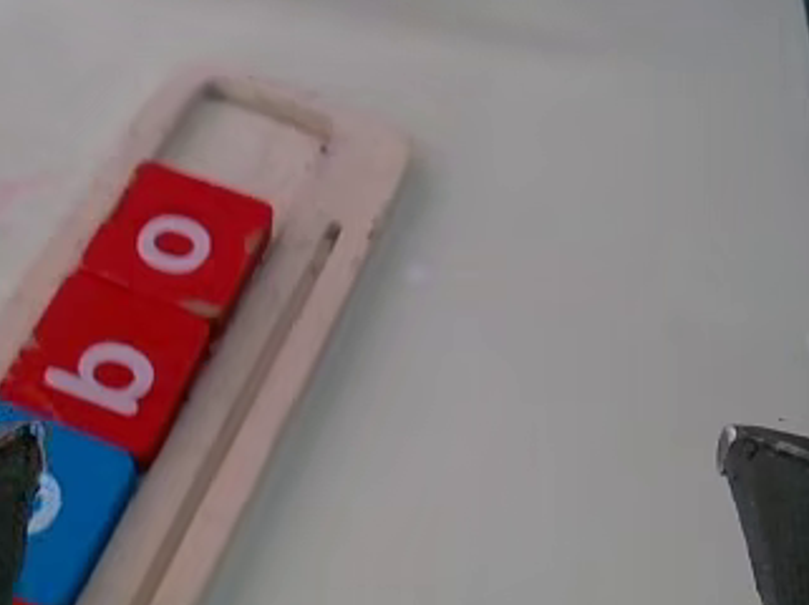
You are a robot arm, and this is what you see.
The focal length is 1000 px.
**Suppose the fingers open to 5 cm. Is the red tile too wide to slip between them? Return a boolean.**
false

**Should the red tile go left or right if it is to be horizontally centred in this photo?**
right

